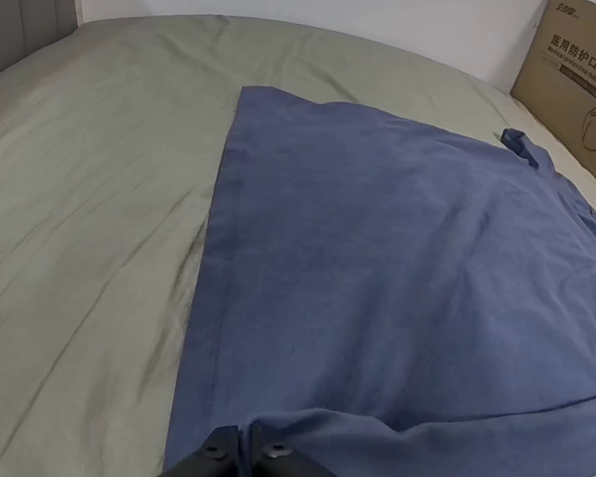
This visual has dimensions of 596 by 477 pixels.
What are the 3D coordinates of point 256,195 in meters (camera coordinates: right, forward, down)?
(-0.032, 0.265, -0.035)

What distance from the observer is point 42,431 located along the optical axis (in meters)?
0.111

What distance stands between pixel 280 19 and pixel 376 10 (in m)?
0.300

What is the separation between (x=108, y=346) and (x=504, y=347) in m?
0.258

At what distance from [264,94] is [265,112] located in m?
0.052

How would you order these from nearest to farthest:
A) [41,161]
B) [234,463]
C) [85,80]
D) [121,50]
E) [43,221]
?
[234,463]
[43,221]
[41,161]
[85,80]
[121,50]

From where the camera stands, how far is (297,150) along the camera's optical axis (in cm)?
32.8

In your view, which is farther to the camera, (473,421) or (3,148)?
(3,148)

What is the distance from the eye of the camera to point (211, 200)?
0.252 meters

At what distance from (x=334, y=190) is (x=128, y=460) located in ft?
0.813

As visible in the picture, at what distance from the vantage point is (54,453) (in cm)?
10.6

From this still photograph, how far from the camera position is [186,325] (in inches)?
6.81

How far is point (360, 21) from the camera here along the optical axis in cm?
93.8

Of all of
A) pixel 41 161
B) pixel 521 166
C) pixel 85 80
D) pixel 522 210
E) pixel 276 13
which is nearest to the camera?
pixel 41 161

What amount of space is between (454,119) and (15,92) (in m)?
0.729

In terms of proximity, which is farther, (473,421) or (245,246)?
(245,246)

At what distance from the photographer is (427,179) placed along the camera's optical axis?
0.341m

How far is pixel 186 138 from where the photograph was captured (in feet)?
1.025

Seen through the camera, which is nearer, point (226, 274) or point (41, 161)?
point (226, 274)

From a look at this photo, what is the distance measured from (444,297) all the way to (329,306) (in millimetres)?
89

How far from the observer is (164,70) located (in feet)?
1.478

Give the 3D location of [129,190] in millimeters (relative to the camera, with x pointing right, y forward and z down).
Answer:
(-131, 244, -42)

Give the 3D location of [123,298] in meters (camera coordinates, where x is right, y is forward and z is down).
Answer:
(-0.101, 0.176, 0.033)
